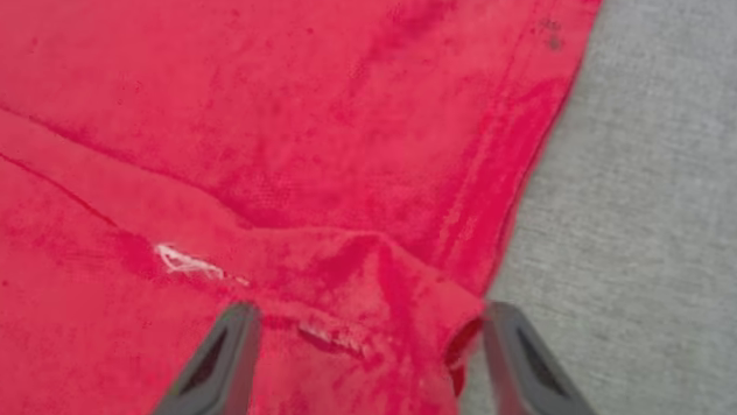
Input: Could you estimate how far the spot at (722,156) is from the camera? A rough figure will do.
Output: 16 centimeters
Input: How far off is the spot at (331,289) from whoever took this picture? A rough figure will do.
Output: 14 centimeters
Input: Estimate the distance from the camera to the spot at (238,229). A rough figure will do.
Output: 15 centimeters
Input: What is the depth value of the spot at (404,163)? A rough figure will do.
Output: 16 centimeters
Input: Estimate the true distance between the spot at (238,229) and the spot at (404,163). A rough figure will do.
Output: 5 centimeters
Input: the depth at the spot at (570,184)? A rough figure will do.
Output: 16 centimeters
